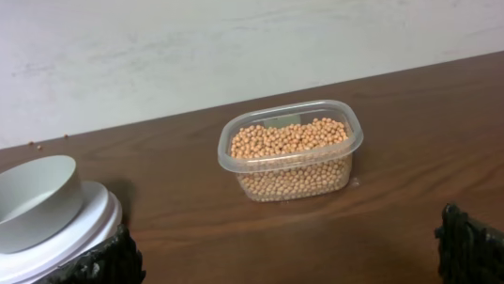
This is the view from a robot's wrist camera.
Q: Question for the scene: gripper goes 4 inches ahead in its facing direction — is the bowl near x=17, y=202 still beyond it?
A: yes
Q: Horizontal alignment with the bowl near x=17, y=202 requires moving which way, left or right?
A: left
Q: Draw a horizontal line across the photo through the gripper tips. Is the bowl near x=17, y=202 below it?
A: no
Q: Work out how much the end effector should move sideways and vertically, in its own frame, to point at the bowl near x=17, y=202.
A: left by 12.4 inches, down by 5.8 inches
